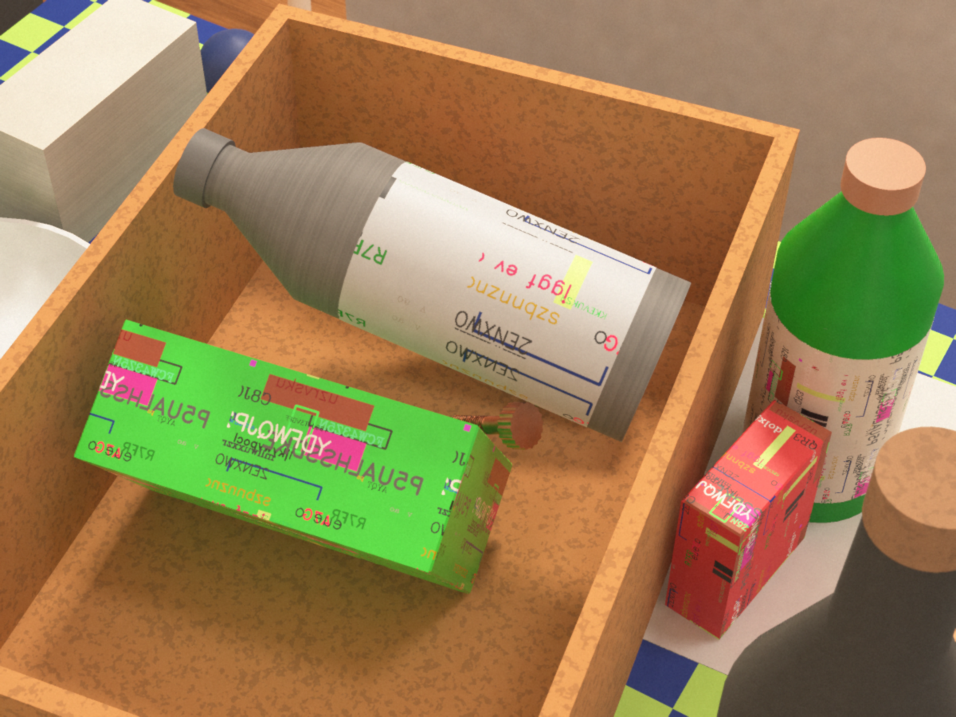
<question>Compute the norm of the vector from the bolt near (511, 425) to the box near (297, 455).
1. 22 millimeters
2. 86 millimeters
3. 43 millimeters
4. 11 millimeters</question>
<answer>2. 86 millimeters</answer>
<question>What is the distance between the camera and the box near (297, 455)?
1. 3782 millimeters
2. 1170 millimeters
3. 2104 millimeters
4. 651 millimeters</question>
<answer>4. 651 millimeters</answer>
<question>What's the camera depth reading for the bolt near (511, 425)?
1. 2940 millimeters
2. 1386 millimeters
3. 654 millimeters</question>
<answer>3. 654 millimeters</answer>
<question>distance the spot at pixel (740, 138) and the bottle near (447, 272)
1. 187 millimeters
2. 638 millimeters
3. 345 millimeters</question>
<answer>1. 187 millimeters</answer>
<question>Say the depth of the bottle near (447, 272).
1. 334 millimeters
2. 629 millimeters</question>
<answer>2. 629 millimeters</answer>
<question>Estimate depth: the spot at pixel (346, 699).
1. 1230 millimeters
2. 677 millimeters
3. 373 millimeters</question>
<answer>2. 677 millimeters</answer>
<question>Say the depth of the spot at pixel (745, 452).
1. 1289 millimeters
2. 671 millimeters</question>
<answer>2. 671 millimeters</answer>
